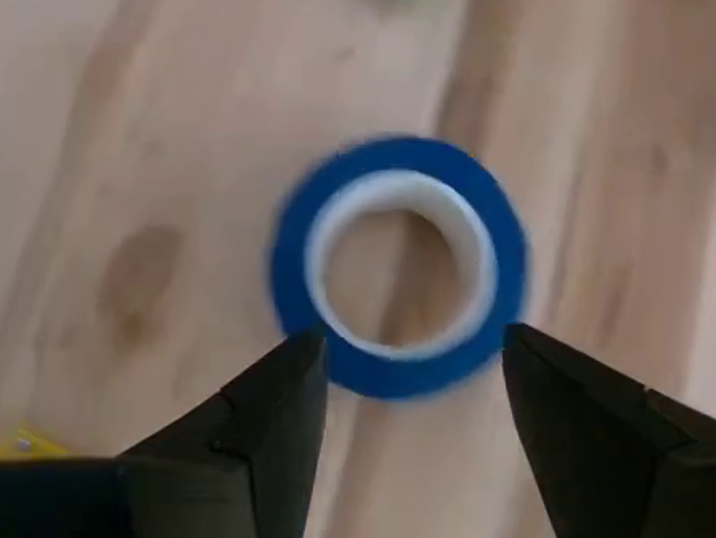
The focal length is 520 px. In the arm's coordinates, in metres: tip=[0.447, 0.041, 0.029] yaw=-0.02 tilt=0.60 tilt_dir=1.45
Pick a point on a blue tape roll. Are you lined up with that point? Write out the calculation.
Blue tape roll: pixel (416, 174)
Going straight down, the gripper lands at: (412, 347)
Offset right in the picture ≈ 0.001 m
Offset up in the picture ≈ 0.044 m
Picture right, in the arm's axes = (cos(yaw), sin(yaw)) = (cos(-0.02), sin(-0.02)) = (1.000, -0.020)
Picture up, in the arm's axes = (-sin(yaw), cos(yaw)) = (0.020, 1.000)
Move = offset right × picture right + offset up × picture up = 0.001 × (1.000, -0.020) + 0.044 × (0.020, 1.000) = (0.002, 0.044) m
Target = tip + move = (0.447, 0.041) + (0.002, 0.044) = (0.449, 0.085) m
Length of the move = √(0.002² + 0.044²) = 0.044 m
Lined up (within 0.02 m)? 0.044 ≥ 0.02, so no
